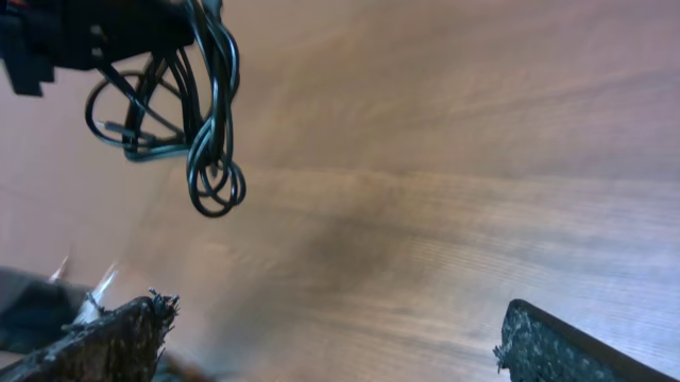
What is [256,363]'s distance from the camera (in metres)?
0.459

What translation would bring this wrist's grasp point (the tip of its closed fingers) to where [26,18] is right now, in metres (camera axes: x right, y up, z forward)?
(-0.161, 0.123, 0.082)

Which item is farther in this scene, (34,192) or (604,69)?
(34,192)

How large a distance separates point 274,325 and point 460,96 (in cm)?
39.9

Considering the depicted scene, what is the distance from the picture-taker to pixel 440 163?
0.427 metres

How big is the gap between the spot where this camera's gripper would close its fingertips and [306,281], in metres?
0.390

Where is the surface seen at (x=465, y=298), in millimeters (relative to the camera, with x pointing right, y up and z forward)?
(126, -107, 336)

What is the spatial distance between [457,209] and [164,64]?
31.6 centimetres

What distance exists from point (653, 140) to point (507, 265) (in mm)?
167

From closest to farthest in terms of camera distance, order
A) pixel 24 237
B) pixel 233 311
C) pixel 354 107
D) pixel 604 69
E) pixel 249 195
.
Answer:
pixel 604 69
pixel 233 311
pixel 354 107
pixel 249 195
pixel 24 237

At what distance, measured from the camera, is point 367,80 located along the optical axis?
60.0 cm

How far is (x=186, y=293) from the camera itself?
2.092ft

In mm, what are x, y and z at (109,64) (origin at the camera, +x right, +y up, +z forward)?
(-156, 86, 234)

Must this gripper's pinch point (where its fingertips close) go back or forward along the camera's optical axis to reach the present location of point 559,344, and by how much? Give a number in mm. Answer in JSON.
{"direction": "back", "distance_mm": 22}

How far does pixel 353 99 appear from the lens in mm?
602

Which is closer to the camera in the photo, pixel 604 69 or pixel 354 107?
pixel 604 69

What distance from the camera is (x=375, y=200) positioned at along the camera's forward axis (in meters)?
0.464

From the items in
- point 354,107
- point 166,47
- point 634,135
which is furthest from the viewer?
point 354,107

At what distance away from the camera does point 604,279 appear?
278mm

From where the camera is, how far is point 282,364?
433mm

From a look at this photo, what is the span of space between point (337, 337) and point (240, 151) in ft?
1.631

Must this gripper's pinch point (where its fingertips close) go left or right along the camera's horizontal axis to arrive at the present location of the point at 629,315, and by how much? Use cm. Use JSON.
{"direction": "right", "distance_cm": 22.2}

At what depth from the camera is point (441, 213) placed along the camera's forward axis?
39.5 cm

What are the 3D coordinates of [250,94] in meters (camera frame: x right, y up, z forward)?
(-0.222, 0.241, 0.877)

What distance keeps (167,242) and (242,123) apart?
32.4cm

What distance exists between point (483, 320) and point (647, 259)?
136 millimetres
